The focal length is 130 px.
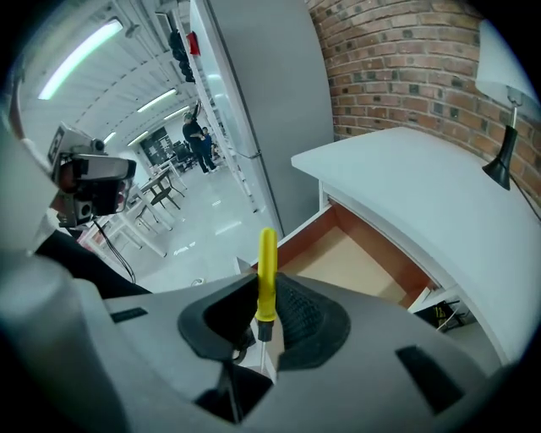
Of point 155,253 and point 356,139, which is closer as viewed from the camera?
point 356,139

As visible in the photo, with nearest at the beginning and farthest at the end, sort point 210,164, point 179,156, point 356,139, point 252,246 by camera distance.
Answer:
point 356,139 → point 252,246 → point 210,164 → point 179,156

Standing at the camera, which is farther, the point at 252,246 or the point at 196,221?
the point at 196,221

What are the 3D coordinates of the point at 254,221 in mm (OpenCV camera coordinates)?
(-135, 101, 1296)

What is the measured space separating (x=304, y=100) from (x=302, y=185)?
1.578ft

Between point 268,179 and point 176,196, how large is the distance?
2.689 meters

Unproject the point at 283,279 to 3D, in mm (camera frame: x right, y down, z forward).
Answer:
(13, 55, 96)

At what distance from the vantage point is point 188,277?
93.4 cm

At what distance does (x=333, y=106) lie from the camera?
1.995 ft

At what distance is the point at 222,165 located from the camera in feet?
10.637

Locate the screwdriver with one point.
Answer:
(266, 268)

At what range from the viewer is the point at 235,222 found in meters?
1.356

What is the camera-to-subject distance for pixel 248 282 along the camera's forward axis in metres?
0.092

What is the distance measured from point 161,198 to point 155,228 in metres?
0.518

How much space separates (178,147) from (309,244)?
210.36 inches

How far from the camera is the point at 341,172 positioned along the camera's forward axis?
18.2cm

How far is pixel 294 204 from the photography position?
84.2 cm

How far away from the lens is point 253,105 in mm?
444
